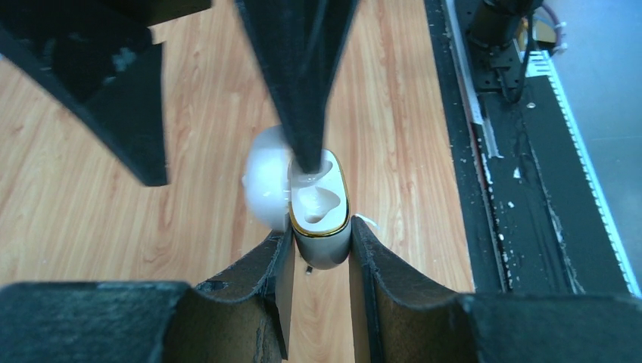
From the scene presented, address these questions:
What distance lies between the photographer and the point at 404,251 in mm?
372

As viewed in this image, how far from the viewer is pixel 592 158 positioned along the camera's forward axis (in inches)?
15.85

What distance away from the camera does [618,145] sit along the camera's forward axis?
408mm

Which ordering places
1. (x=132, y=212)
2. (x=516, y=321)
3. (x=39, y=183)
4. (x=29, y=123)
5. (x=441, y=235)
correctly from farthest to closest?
1. (x=29, y=123)
2. (x=39, y=183)
3. (x=132, y=212)
4. (x=441, y=235)
5. (x=516, y=321)

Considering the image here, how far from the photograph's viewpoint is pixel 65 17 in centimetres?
11.6

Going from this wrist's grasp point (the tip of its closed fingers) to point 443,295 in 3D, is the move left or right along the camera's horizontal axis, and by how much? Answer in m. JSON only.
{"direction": "right", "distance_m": 0.027}

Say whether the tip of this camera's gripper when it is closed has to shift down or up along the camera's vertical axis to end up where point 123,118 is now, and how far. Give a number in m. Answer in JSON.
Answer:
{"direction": "up", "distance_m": 0.045}

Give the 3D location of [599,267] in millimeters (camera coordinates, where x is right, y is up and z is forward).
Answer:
(294, -89, 348)

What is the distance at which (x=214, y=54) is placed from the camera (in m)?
0.517

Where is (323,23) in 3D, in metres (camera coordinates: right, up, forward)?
(-0.001, 0.056, 0.113)

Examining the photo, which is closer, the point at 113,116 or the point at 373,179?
the point at 113,116

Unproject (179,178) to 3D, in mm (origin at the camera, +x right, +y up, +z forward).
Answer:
(-194, 9, 428)

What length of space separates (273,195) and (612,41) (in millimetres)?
613

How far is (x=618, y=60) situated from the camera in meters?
0.463

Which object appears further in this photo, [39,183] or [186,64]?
[186,64]

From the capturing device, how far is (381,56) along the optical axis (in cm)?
49.6

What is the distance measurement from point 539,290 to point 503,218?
0.084 m

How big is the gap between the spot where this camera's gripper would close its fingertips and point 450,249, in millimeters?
268

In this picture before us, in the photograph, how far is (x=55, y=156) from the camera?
454 mm

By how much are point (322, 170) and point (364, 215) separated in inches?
10.76

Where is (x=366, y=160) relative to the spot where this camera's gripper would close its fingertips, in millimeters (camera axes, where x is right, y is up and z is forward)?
(52, 48, 274)

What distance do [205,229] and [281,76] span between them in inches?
13.34

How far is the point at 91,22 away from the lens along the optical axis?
0.125m

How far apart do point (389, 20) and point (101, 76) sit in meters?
0.494

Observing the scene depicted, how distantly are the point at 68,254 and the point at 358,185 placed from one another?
1.193 feet

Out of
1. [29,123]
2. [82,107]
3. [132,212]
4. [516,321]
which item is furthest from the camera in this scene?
[29,123]
